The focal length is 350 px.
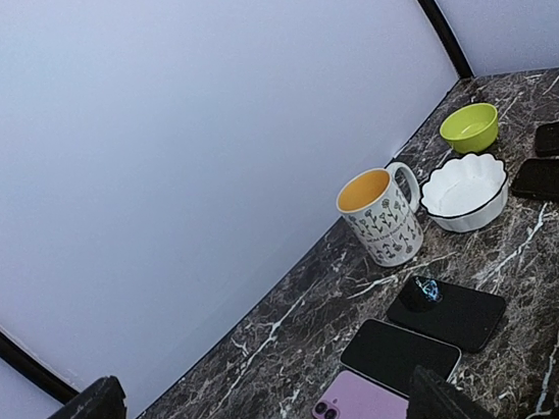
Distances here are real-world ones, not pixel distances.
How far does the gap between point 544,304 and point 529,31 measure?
0.67 m

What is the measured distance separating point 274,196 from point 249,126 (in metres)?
0.14

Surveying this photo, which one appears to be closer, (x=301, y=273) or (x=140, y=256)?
(x=140, y=256)

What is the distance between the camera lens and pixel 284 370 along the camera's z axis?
46.2 cm

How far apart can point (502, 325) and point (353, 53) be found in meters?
0.60

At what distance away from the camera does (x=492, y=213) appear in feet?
1.33

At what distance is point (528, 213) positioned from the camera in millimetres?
382

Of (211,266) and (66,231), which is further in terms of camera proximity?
(211,266)

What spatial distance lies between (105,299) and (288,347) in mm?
326

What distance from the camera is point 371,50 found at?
0.71 meters

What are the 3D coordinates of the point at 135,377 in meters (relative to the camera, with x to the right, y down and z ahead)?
(-0.277, 0.327, 0.585)

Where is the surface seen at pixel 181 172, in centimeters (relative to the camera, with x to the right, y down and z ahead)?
(-16.7, -6.3, 57.9)

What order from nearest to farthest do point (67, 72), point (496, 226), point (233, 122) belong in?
point (496, 226), point (67, 72), point (233, 122)

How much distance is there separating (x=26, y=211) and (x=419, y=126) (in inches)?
33.43

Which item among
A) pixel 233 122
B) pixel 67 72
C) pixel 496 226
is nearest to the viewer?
pixel 496 226

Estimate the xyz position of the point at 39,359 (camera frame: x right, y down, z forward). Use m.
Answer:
(-0.444, 0.281, 0.502)

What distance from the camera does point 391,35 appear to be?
72.8cm

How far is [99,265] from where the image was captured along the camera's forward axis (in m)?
0.54

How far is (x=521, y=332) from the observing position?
28.4 centimetres

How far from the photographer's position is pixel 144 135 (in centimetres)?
54.4

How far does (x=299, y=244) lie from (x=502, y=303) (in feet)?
1.41

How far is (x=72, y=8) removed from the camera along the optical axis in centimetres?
45.4

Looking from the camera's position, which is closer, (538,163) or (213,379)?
(538,163)
